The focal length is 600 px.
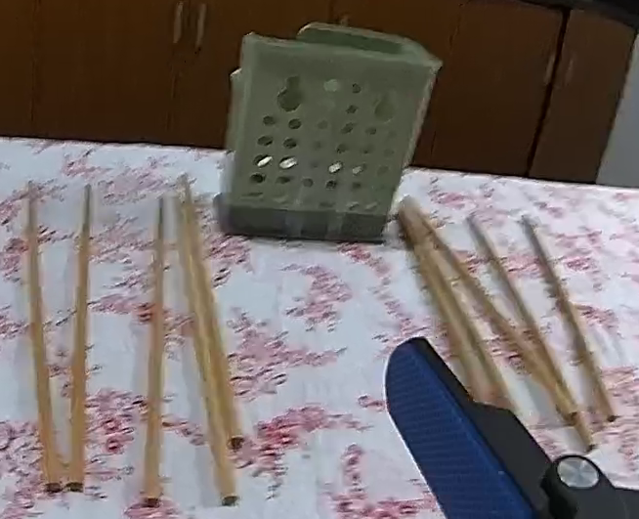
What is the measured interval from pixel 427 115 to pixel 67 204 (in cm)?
150.7

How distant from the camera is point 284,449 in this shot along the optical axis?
280 millimetres

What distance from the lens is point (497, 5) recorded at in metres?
1.643

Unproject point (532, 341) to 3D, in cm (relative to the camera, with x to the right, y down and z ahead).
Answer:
(15.1, 5.9, 40.1)

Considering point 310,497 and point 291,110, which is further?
point 291,110

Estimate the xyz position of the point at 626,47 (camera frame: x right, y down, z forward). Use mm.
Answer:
(1150, -673, 1865)

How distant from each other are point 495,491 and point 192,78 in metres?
1.545

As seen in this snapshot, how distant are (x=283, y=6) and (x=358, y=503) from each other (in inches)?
56.15

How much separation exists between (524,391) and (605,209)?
38.9 cm

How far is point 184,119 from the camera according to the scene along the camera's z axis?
156.2 centimetres

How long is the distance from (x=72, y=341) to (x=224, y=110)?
1.361 meters

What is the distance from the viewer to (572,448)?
0.319 m

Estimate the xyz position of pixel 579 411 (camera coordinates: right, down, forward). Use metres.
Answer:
(0.167, 0.096, 0.344)

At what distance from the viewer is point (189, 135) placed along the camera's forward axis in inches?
62.67

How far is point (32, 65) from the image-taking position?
1.350m

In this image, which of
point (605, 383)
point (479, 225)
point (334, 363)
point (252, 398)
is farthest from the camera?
point (479, 225)

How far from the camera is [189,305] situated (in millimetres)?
352

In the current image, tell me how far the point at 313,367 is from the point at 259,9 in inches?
52.15

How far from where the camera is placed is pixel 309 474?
0.270 meters

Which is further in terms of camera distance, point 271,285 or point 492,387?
point 271,285

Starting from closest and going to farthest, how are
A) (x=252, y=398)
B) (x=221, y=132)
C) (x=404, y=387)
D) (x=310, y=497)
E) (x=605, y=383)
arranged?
1. (x=404, y=387)
2. (x=310, y=497)
3. (x=252, y=398)
4. (x=605, y=383)
5. (x=221, y=132)

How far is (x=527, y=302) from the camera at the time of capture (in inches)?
17.39

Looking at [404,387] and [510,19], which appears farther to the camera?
[510,19]
